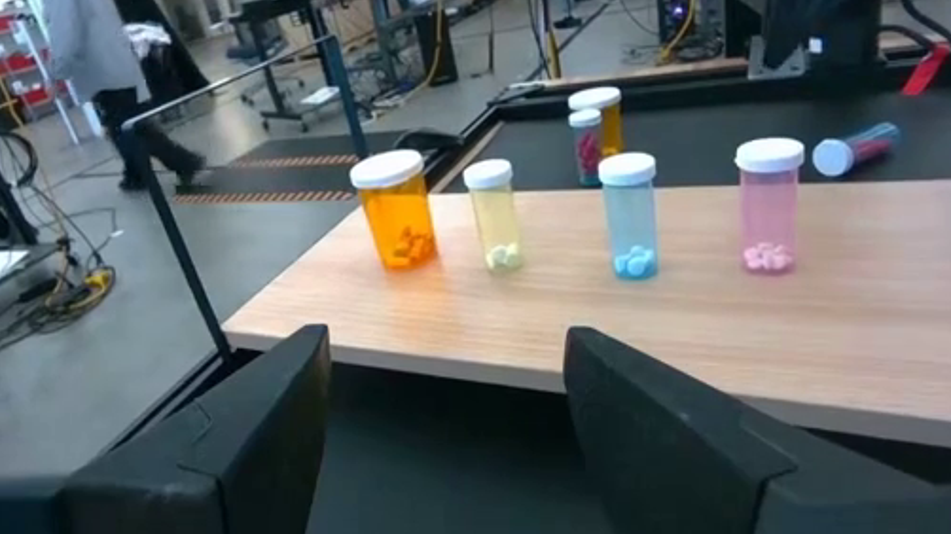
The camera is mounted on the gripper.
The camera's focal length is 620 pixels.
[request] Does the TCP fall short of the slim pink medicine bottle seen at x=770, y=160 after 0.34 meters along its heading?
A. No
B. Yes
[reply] A
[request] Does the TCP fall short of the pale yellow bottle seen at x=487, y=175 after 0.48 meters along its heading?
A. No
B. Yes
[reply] A
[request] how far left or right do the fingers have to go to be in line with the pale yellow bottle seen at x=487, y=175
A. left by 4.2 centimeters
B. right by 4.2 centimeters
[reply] B
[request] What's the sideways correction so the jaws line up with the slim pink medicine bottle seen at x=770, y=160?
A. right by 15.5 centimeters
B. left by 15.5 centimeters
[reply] A
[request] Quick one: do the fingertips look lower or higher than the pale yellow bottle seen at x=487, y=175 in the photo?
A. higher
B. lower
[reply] B
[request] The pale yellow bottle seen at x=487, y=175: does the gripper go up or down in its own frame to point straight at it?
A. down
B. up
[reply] A
